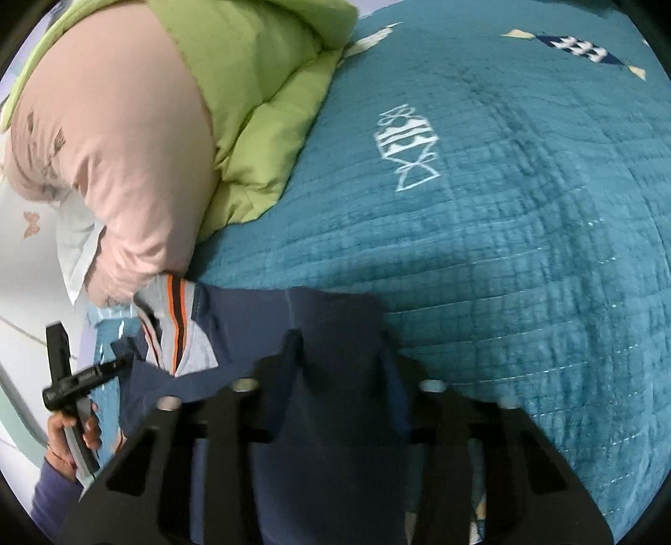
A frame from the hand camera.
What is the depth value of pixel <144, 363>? 0.239 m.
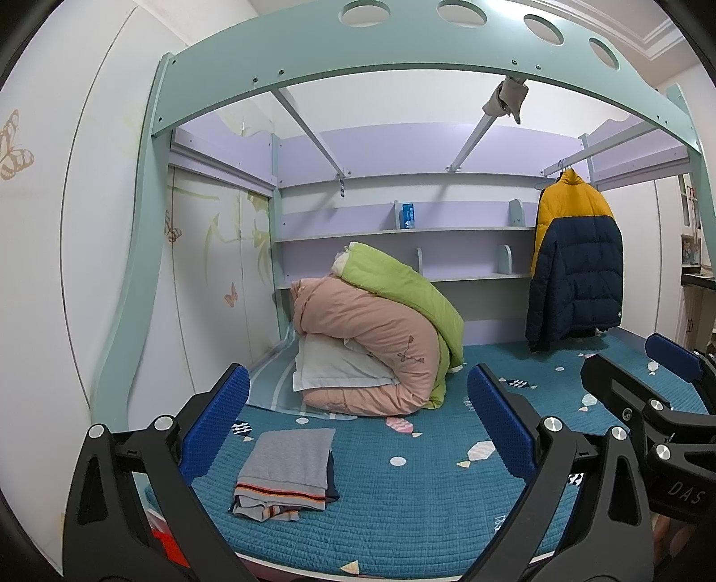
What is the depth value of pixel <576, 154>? 0.815 m.
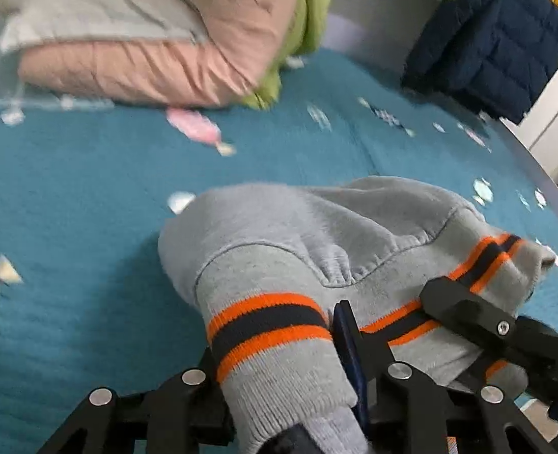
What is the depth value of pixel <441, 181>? 0.610 m.
